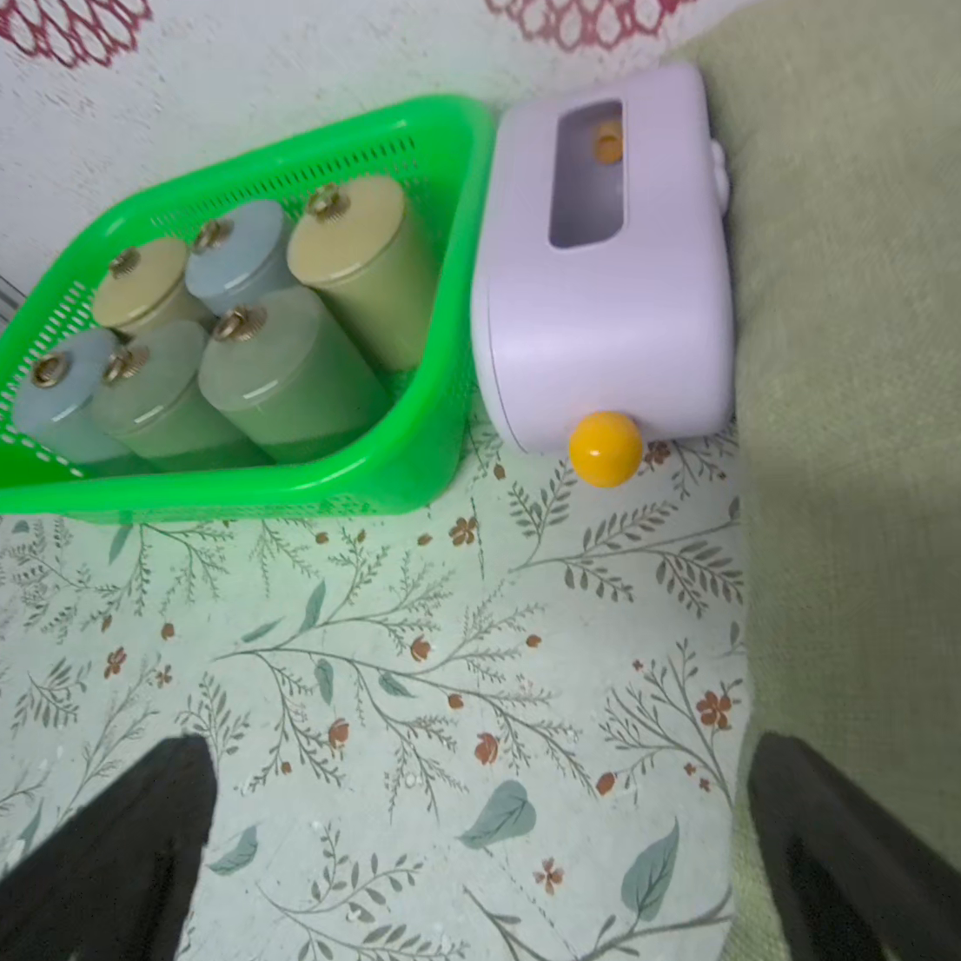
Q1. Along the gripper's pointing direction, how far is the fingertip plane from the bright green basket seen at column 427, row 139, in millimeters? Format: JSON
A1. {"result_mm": 358}

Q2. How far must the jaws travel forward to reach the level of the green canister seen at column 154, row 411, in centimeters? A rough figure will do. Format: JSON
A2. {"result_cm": 24}

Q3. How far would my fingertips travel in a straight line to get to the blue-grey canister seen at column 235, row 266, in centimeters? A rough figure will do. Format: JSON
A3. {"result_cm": 36}

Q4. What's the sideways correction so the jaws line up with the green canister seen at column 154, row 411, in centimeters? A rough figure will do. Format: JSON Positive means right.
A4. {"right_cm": -19}

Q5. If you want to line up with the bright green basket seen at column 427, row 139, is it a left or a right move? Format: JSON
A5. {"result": "left"}

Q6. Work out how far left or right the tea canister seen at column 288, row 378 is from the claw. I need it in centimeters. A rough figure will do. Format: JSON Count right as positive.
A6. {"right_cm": -10}

